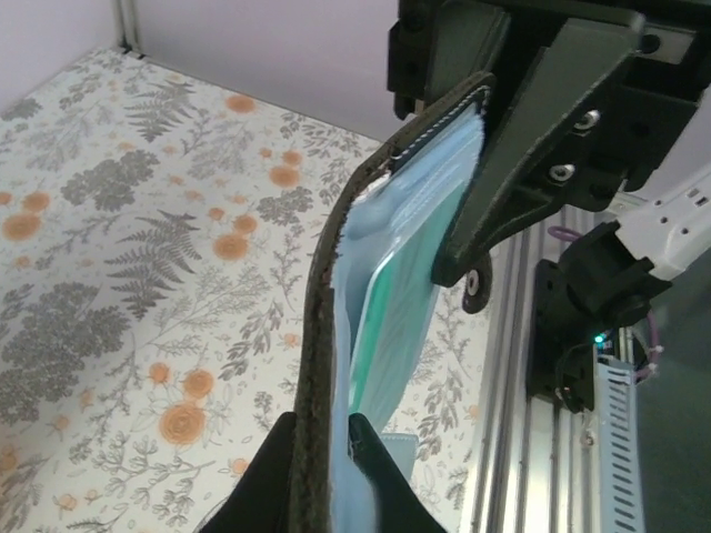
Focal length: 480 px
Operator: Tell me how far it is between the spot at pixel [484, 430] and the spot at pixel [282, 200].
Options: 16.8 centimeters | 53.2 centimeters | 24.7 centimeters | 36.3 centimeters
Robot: 36.3 centimeters
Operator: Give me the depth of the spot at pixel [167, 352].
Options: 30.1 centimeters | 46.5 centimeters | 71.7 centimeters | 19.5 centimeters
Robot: 46.5 centimeters
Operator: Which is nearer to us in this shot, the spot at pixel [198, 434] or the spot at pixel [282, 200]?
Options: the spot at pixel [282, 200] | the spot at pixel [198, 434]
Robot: the spot at pixel [198, 434]
